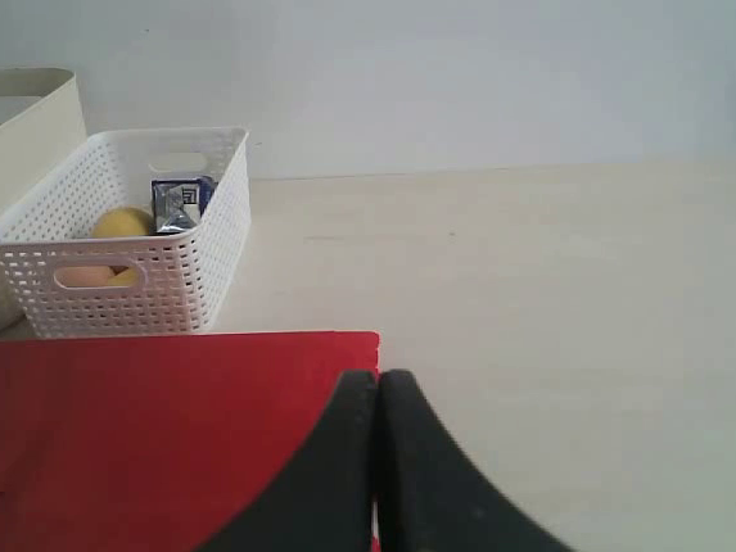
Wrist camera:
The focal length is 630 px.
Question: Find which of the spot at pixel column 26, row 299 and the red cloth at column 131, row 446 lies farther from the camera. Tell me briefly.
Answer: The spot at pixel column 26, row 299, I'd say.

Question: I need to know if the spot at pixel column 356, row 394 is closer than 6 cm to the camera.
Answer: nope

Question: Is it the spot at pixel column 279, row 298 or the spot at pixel column 488, row 417 that's closer to the camera? Tell me briefly.
Answer: The nearer one is the spot at pixel column 488, row 417.

